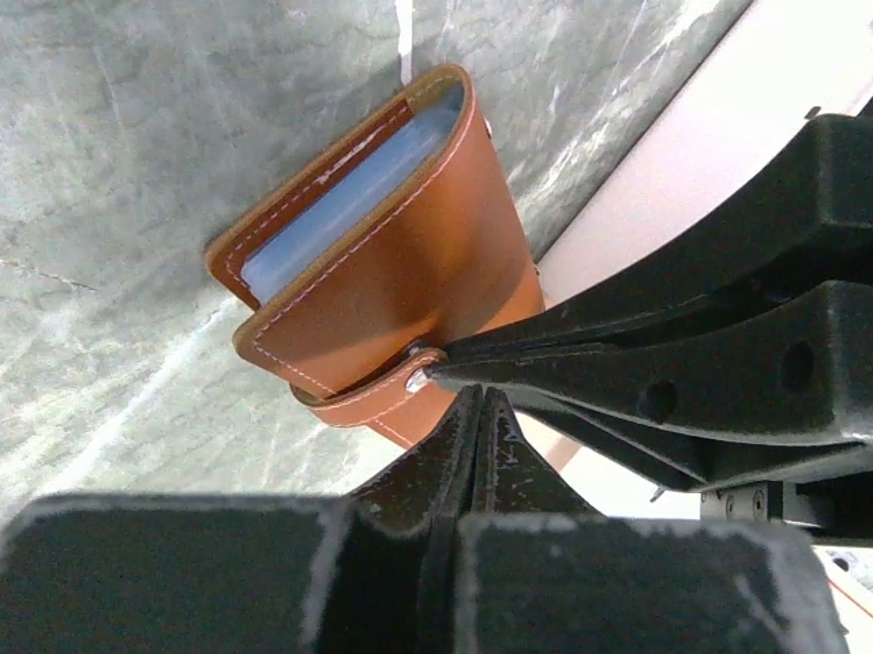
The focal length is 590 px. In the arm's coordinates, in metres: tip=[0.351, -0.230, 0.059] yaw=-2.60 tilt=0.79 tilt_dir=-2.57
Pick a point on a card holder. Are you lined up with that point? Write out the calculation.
Card holder: pixel (416, 278)
Where the gripper would land if it went straight down: (370, 298)
Error right in the picture ≈ 0.002 m
Error up in the picture ≈ 0.022 m
Picture right, in the arm's axes = (cos(yaw), sin(yaw)) = (cos(-2.60), sin(-2.60)) = (-0.857, -0.516)
Picture up, in the arm's axes = (-sin(yaw), cos(yaw)) = (0.516, -0.857)
Move = error right × picture right + error up × picture up = 0.002 × (-0.857, -0.516) + 0.022 × (0.516, -0.857) = (0.010, -0.020) m
Target = tip + move = (0.351, -0.230) + (0.010, -0.020) = (0.361, -0.250) m
Distance to move = √(0.010² + (-0.020)²) = 0.022 m
Lined up (within 0.02 m)? 0.022 ≥ 0.02, so no
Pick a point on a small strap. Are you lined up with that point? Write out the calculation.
Small strap: pixel (348, 409)
Where the gripper would land if it went straight down: (370, 298)
Error right in the picture ≈ -0.025 m
Error up in the picture ≈ -0.010 m
Picture right, in the arm's axes = (cos(yaw), sin(yaw)) = (cos(-2.60), sin(-2.60)) = (-0.857, -0.516)
Picture up, in the arm's axes = (-sin(yaw), cos(yaw)) = (0.516, -0.857)
Move = error right × picture right + error up × picture up = -0.025 × (-0.857, -0.516) + (-0.010) × (0.516, -0.857) = (0.016, 0.021) m
Target = tip + move = (0.351, -0.230) + (0.016, 0.021) = (0.367, -0.209) m
Distance to move = √(0.016² + 0.021²) = 0.026 m
Lined up (within 0.02 m)? 0.026 ≥ 0.02, so no
